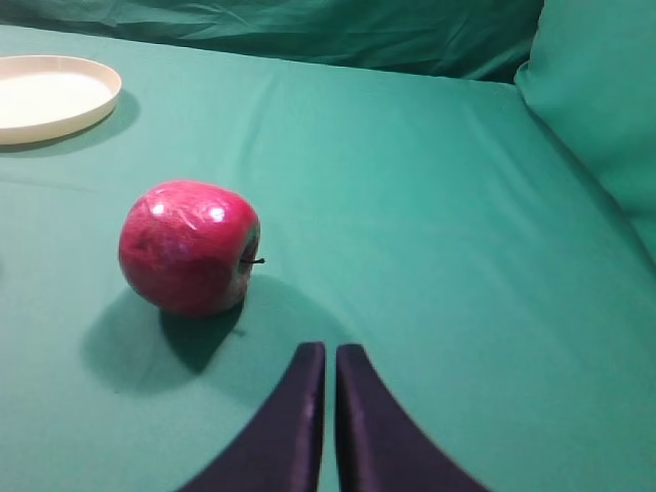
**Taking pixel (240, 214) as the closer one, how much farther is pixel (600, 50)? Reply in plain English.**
Roughly 0.182m farther from the camera.

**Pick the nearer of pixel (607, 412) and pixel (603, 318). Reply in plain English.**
The closer one is pixel (607, 412).

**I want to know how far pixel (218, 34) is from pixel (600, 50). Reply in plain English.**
That's roughly 0.478m.

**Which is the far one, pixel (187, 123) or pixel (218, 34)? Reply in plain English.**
It would be pixel (218, 34).

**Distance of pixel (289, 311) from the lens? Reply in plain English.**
Around 0.320m.

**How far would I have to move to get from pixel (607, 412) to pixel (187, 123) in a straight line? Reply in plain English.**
Straight line: 0.429m.

